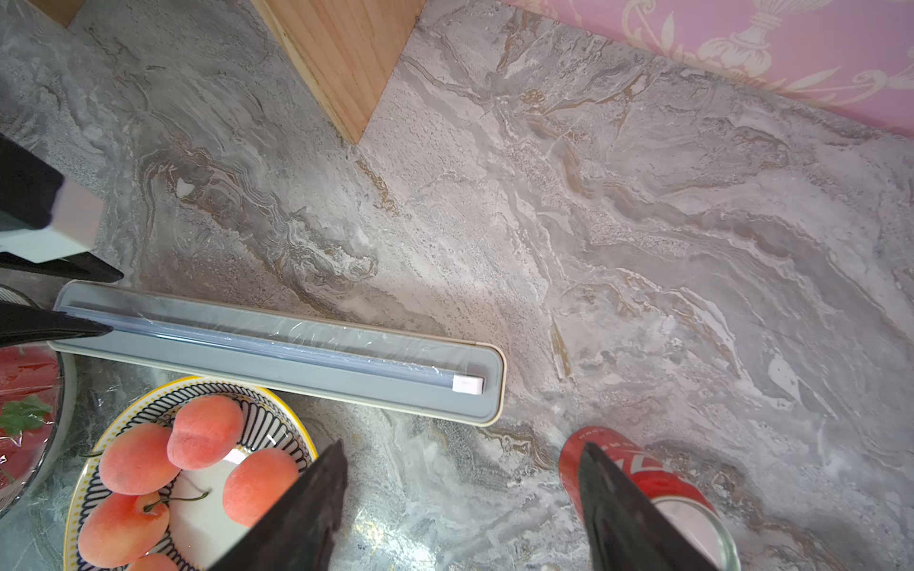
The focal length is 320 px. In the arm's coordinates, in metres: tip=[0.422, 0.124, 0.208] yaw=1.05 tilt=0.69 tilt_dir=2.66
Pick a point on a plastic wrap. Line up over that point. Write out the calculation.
Plastic wrap: pixel (439, 377)
Going straight down, the gripper lands at: (464, 401)
Gap right in the picture ~ -0.018 m
Gap up in the picture ~ 0.015 m
Picture right, in the arm's axes = (cos(yaw), sin(yaw)) = (cos(1.05), sin(1.05)) = (0.498, 0.867)
Picture up, in the arm's axes = (-sin(yaw), cos(yaw)) = (-0.867, 0.498)
Move = gap right * picture right + gap up * picture up = -0.018 * (0.498, 0.867) + 0.015 * (-0.867, 0.498) = (-0.022, -0.008) m
New position = tip + move = (0.422, 0.124) + (-0.022, -0.008) = (0.400, 0.116) m
Distance to move = sqrt((-0.022)**2 + (-0.008)**2) = 0.023 m
Lined up before moving (within 0.02 m)? 0.023 >= 0.02, so no
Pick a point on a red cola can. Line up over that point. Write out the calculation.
Red cola can: pixel (677, 498)
Going straight down, the gripper lands at: (464, 401)
Gap right in the picture ~ 0.108 m
Gap up in the picture ~ -0.036 m
Picture right, in the arm's axes = (cos(yaw), sin(yaw)) = (cos(1.05), sin(1.05)) = (0.498, 0.867)
Picture up, in the arm's axes = (-sin(yaw), cos(yaw)) = (-0.867, 0.498)
Move = gap right * picture right + gap up * picture up = 0.108 * (0.498, 0.867) + (-0.036) * (-0.867, 0.498) = (0.085, 0.076) m
New position = tip + move = (0.422, 0.124) + (0.085, 0.076) = (0.507, 0.200) m
Distance to move = sqrt(0.085**2 + 0.076**2) = 0.114 m
Lined up before moving (within 0.02 m)? 0.114 >= 0.02, so no
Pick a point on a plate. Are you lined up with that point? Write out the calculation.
Plate: pixel (201, 534)
Going straight down, the gripper lands at: (464, 401)
Gap right in the picture ~ -0.221 m
Gap up in the picture ~ -0.109 m
Picture right, in the arm's axes = (cos(yaw), sin(yaw)) = (cos(1.05), sin(1.05)) = (0.498, 0.867)
Picture up, in the arm's axes = (-sin(yaw), cos(yaw)) = (-0.867, 0.498)
Move = gap right * picture right + gap up * picture up = -0.221 * (0.498, 0.867) + (-0.109) * (-0.867, 0.498) = (-0.016, -0.246) m
New position = tip + move = (0.422, 0.124) + (-0.016, -0.246) = (0.406, -0.122) m
Distance to move = sqrt((-0.016)**2 + (-0.246)**2) = 0.247 m
Lined up (within 0.02 m)? 0.247 >= 0.02, so no
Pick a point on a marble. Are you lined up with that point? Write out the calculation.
Marble: pixel (591, 207)
Going straight down, the gripper lands at: (464, 401)
Gap right in the picture ~ 0.120 m
Gap up in the picture ~ 0.161 m
Picture right, in the arm's axes = (cos(yaw), sin(yaw)) = (cos(1.05), sin(1.05)) = (0.498, 0.867)
Picture up, in the arm's axes = (-sin(yaw), cos(yaw)) = (-0.867, 0.498)
Move = gap right * picture right + gap up * picture up = 0.120 * (0.498, 0.867) + 0.161 * (-0.867, 0.498) = (-0.080, 0.184) m
New position = tip + move = (0.422, 0.124) + (-0.080, 0.184) = (0.342, 0.308) m
Distance to move = sqrt((-0.080)**2 + 0.184**2) = 0.201 m
Lined up (within 0.02 m)? 0.201 >= 0.02, so no
